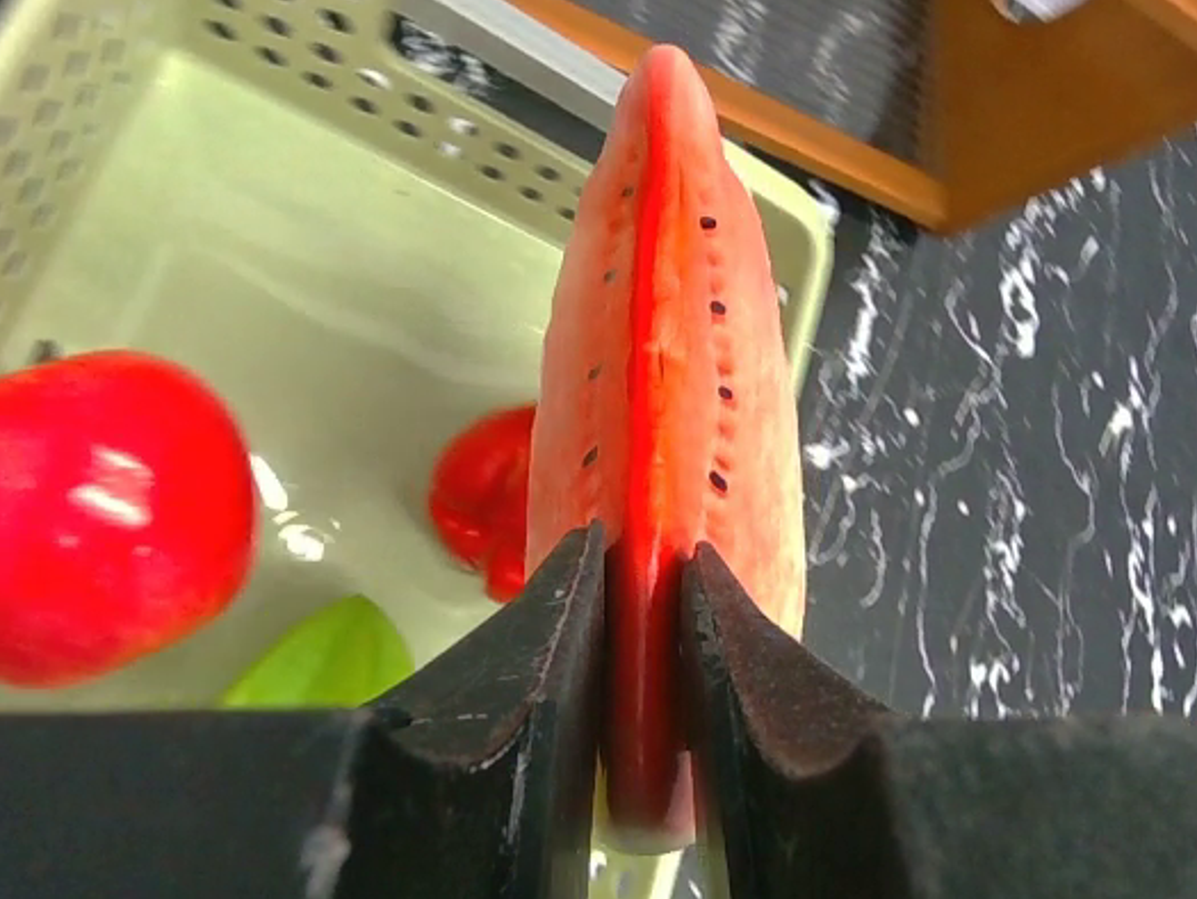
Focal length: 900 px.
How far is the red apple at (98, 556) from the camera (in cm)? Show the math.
Physical size ≈ 7.2 cm
Endpoints: (98, 352), (98, 674)
Size in the image = 674 - 352 = 322 px
Distance = focal length × physical size / size in the image = 900 × 7.2 / 322 = 20.1 cm
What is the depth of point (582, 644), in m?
0.099
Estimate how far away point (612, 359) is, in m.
0.161
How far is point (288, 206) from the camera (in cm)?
28.3
